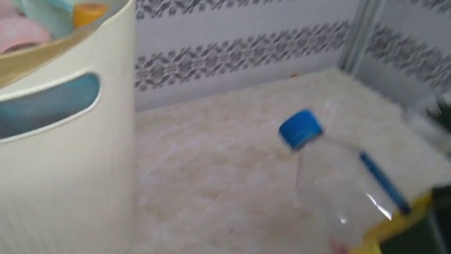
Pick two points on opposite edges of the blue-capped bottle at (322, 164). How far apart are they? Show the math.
True size: about 10.1 cm
Endpoints: (287, 119), (370, 226)
Apparent size = sqrt((370 - 287)^2 + (226 - 119)^2) = 135 px
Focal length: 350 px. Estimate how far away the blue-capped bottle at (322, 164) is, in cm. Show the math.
Depth = focal length * true size / apparent size = 350 * 10.1 / 135 = 26.2 cm
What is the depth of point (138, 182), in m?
0.546
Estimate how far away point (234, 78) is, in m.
0.762
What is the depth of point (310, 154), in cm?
27.7
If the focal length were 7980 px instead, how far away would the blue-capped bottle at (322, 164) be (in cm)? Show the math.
Depth = focal length * true size / apparent size = 7980 * 10.1 / 135 = 597.0 cm
